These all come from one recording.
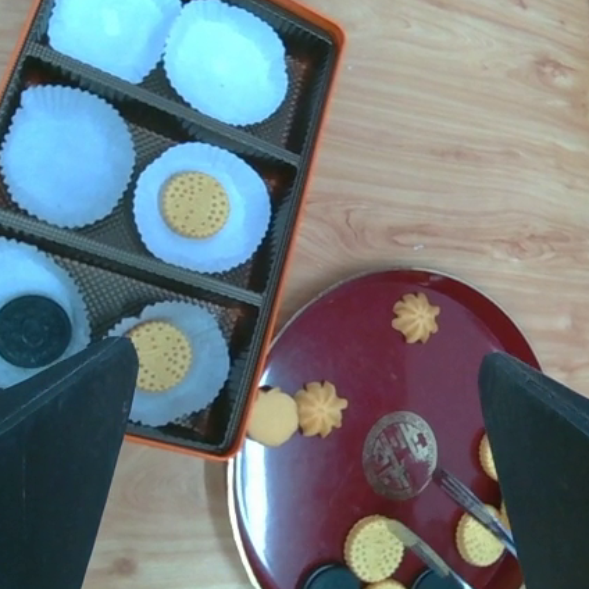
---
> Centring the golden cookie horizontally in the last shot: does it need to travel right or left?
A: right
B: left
A: right
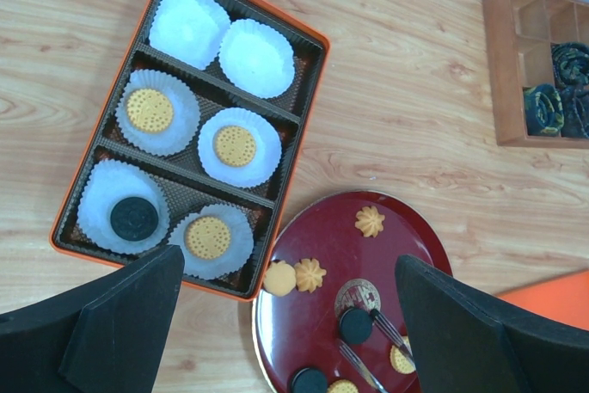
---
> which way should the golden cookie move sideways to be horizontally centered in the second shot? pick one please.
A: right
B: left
A: right
